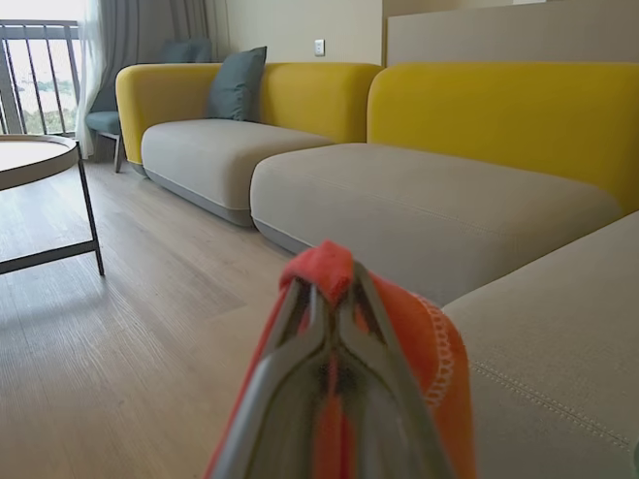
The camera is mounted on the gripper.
In the real scene, point (603, 345) and point (137, 42) are separated by 3.5 m, point to point.
The depth of point (168, 172) minus the depth of point (603, 345) comes out to 1.8 m.
The picture puts point (433, 100) at a depth of 1.7 m.
The real-world distance between point (36, 32) and point (168, 172) is approximately 1.6 m.
Between point (229, 273) and point (137, 42), the one more in the foreground is point (229, 273).
